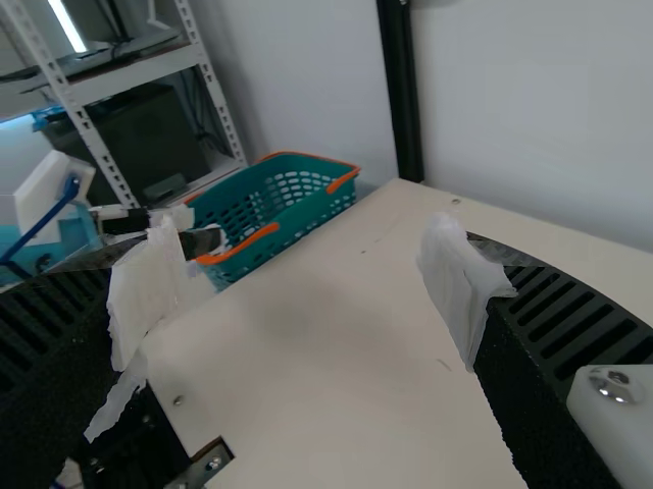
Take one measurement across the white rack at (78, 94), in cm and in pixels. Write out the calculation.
Physical size ≈ 39.8 cm
Edges: (62, 106), (204, 51)
Apparent size = √((204 - 62)² + (106 - 51)²) = 152 px
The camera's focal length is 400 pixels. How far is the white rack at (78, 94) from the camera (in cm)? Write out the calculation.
Distance = focal length × physical size / apparent size = 400 × 39.8 / 152 = 104.7 cm
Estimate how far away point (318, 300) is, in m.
0.62
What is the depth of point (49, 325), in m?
0.07
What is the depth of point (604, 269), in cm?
53.7
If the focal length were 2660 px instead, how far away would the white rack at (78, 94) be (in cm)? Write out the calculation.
Distance = focal length × physical size / apparent size = 2660 × 39.8 / 152 = 696.5 cm
